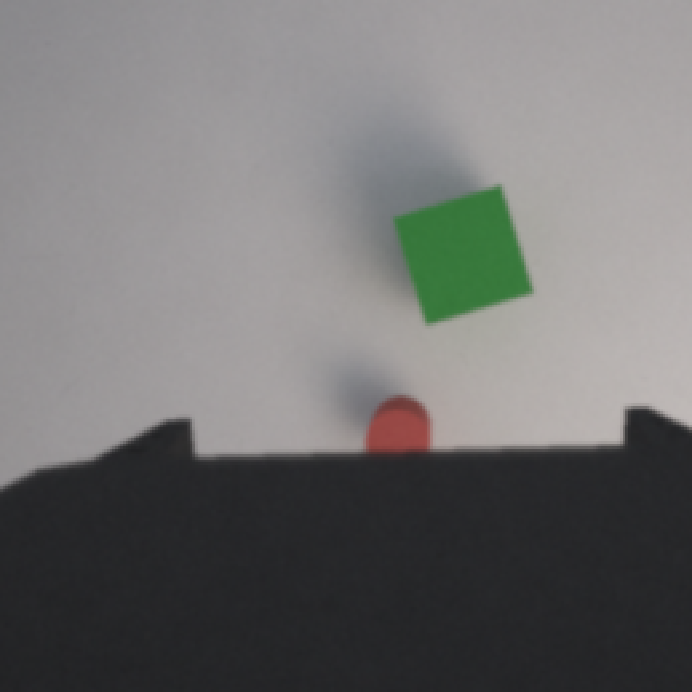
The block seen at (463, 255): still ahead of the fingertips after they advance 2.7 in in the direction they face?
(a) No
(b) Yes
b
Tell me whether the block seen at (463, 255) is left or right of the end effector.
(a) left
(b) right
b
Distance from the jaw tips to the cylinder seen at (399, 426) along the approach axis?
(a) 2 in
(b) 4 in
(c) 3 in
(d) 6 in
b
Euclidean distance, fingertips → the spot at pixel (500, 402)?
(a) 11 in
(b) 6 in
b
How far left/right, up/down and in/out from the fingertips is the spot at pixel (396, 100)?
(a) 0 in left, 2 in up, 6 in forward
(b) 0 in left, 2 in down, 6 in forward
a
